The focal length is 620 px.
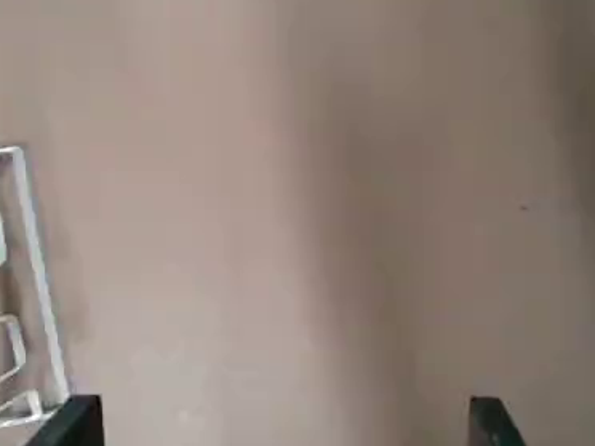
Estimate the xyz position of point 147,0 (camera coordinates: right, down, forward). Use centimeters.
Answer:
(-12.7, -18.9, 52.7)

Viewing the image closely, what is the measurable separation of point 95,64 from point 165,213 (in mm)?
139

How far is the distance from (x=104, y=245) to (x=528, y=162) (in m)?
0.37

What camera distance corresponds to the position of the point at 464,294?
53.8 cm

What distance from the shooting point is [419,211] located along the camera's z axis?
21.07 inches

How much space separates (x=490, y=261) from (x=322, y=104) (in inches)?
7.87

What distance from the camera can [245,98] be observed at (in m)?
0.53

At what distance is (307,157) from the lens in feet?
1.75

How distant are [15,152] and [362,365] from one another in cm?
34.6

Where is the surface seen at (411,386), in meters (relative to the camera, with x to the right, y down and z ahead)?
(0.100, 0.142, 0.540)

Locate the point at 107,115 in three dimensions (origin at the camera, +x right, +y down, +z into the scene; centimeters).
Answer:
(-16.0, -9.1, 53.0)

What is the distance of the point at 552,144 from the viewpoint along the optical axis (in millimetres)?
535

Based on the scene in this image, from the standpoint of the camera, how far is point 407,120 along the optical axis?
0.53 meters

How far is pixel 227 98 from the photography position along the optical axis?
53.0 centimetres

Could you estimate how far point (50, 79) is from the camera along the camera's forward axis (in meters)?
0.53

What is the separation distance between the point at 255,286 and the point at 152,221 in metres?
0.10

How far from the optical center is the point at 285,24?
20.82 inches

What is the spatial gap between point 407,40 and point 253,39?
0.435ft
